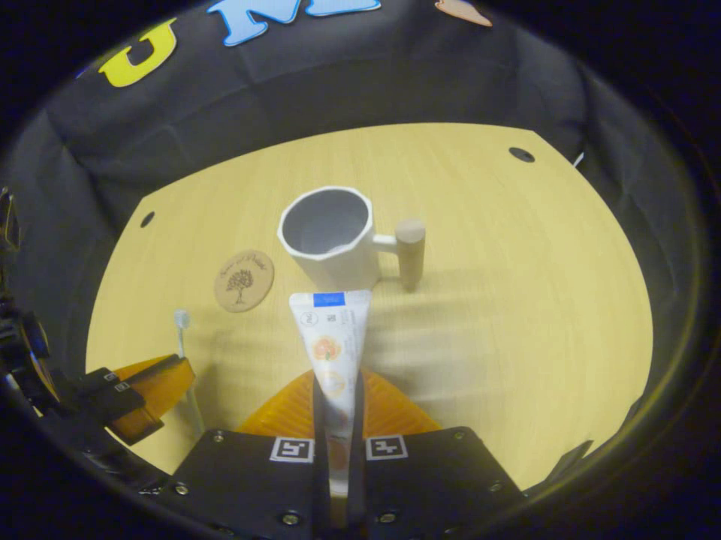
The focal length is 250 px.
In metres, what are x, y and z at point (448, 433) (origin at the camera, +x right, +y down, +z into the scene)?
(0.035, 0.068, 0.065)

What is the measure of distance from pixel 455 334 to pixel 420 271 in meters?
0.089

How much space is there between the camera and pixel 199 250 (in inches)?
13.54

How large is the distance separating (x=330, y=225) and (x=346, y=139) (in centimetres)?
34.8

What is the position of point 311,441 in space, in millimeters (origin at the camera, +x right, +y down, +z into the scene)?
(-16, 69, 64)

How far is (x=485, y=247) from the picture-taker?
0.273 meters

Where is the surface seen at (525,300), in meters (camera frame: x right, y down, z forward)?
(0.192, 0.037, 0.229)

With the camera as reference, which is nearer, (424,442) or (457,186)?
(424,442)

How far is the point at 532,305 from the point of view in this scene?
0.733 feet

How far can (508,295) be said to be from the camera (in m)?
0.237

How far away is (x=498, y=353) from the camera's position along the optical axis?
20.7 cm

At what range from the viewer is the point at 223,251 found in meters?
0.333

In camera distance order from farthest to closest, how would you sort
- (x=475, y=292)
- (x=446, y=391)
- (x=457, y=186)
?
(x=457, y=186) → (x=475, y=292) → (x=446, y=391)

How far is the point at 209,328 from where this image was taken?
0.269m

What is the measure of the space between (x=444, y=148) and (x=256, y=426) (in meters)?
0.507

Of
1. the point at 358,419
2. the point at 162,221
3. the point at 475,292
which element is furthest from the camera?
the point at 162,221

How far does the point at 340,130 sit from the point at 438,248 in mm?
444

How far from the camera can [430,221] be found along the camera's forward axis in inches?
12.06

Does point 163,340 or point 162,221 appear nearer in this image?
point 163,340

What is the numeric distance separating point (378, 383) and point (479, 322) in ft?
0.518

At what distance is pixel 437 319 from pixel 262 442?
0.214 meters

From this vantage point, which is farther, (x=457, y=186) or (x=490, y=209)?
(x=457, y=186)

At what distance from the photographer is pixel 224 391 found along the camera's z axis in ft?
0.731
